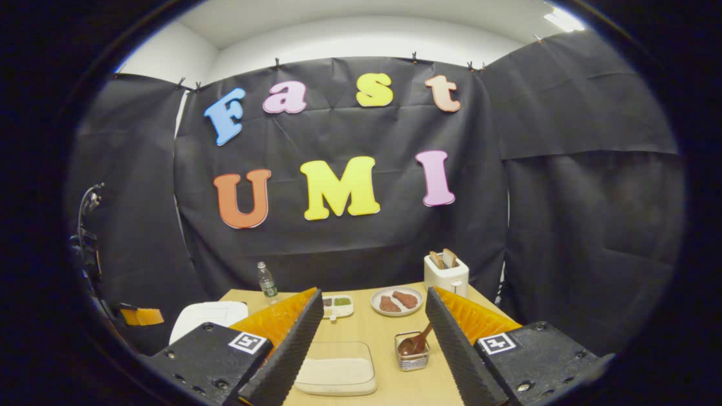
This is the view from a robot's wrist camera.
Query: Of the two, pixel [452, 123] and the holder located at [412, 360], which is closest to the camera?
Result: Should be the holder located at [412, 360].
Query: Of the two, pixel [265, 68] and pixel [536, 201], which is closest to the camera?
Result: Should be pixel [536, 201].
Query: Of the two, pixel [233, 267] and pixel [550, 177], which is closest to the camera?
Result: Should be pixel [550, 177].
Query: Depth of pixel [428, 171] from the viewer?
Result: Looks like 1010 mm.
